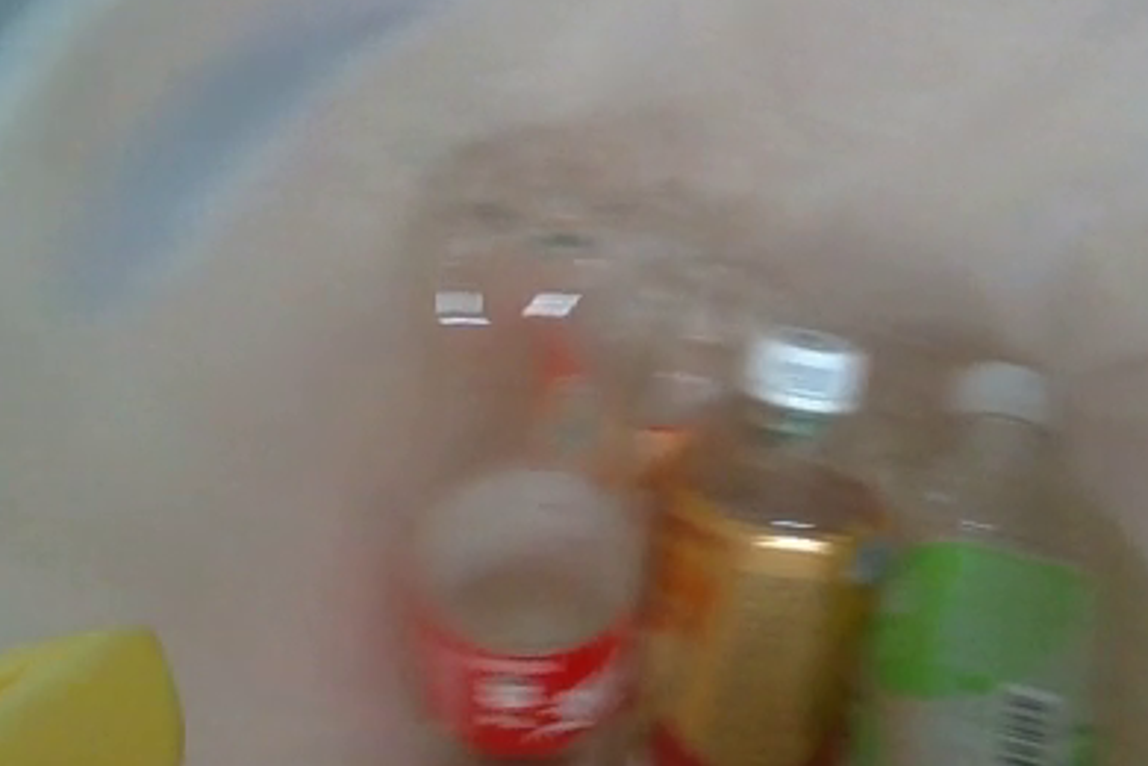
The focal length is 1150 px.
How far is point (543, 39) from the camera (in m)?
0.235
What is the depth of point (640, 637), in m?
0.321
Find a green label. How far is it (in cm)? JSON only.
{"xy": [972, 752], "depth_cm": 27.9}
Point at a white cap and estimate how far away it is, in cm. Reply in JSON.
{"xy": [802, 369], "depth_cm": 31.5}
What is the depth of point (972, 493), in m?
0.320
